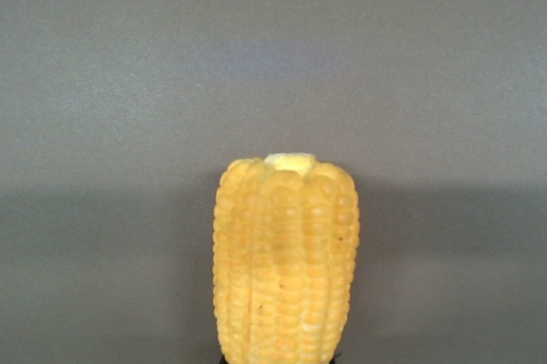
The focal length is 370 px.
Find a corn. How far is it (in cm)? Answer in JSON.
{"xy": [286, 215], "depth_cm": 11.0}
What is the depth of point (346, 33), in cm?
14.1
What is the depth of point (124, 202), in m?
0.155
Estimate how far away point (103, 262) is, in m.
0.161
